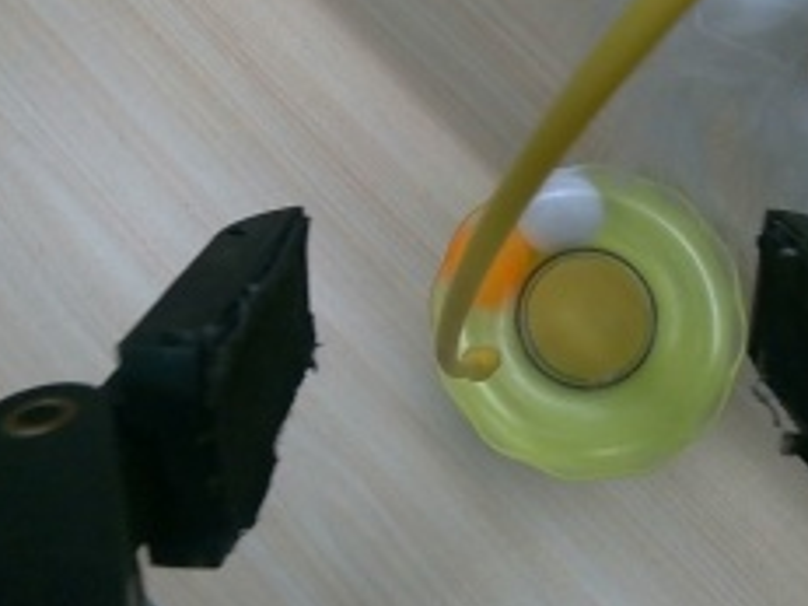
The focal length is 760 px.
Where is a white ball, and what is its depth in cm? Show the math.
Pixel: (557, 222)
Opposite edges: (539, 249), (589, 182)
Size in the image = √((589 − 539)² + (249 − 182)²) = 84 px
Physical size ≈ 2.2 cm
Depth = focal length × physical size ÷ size in the image = 760 × 2.2 ÷ 84 = 19.9 cm
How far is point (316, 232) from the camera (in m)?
0.264
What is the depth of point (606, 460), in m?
0.206
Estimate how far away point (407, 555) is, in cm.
25.1
